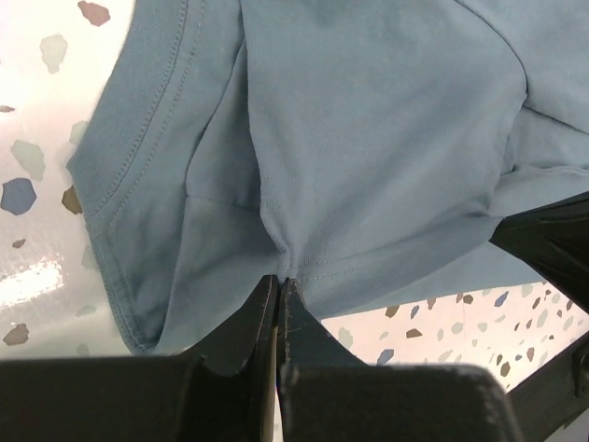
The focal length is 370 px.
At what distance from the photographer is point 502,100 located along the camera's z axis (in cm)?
24.3

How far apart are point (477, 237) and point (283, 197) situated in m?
0.14

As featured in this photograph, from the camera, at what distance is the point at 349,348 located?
0.849 ft

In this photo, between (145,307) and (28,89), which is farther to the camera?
(145,307)

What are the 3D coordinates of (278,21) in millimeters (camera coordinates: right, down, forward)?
(-8, -96, 175)

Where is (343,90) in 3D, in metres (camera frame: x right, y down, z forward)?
(0.027, -0.070, 0.197)

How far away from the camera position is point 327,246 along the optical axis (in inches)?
8.03

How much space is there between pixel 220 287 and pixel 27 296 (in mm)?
85

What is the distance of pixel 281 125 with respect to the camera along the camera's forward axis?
18.1 centimetres

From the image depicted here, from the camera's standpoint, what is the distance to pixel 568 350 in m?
0.41

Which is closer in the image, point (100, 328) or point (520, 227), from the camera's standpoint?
point (100, 328)

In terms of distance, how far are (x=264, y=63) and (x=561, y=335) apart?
43.8 cm

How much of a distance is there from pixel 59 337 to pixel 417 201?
0.674ft

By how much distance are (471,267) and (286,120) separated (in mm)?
189

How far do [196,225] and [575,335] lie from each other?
1.522ft

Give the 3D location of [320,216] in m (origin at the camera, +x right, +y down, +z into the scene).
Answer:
(0.014, -0.002, 0.200)

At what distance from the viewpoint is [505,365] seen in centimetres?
36.0

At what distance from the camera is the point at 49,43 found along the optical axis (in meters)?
0.14

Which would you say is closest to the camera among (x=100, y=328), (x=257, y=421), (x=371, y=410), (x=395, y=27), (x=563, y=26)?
(x=371, y=410)

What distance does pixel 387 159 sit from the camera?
0.693 ft

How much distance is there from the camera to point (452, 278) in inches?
10.67

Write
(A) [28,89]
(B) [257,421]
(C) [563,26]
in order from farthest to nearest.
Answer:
1. (C) [563,26]
2. (A) [28,89]
3. (B) [257,421]
